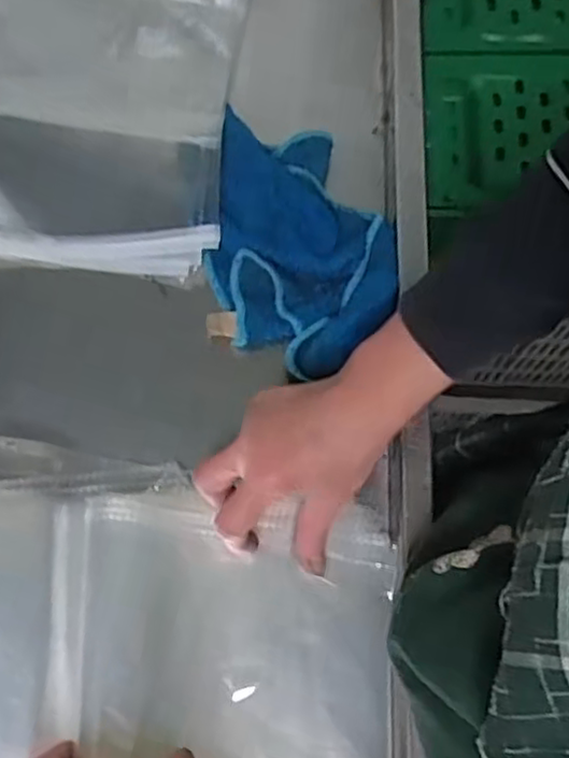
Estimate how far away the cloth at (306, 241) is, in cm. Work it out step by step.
Edge pixels: (301, 135), (301, 382)
Actual size ~ 18.4 cm
Size in pixels = 382 - 135 = 247 px
Focal length ~ 710 px
Depth = focal length * actual size / size in pixels = 710 * 18.4 / 247 = 52.9 cm
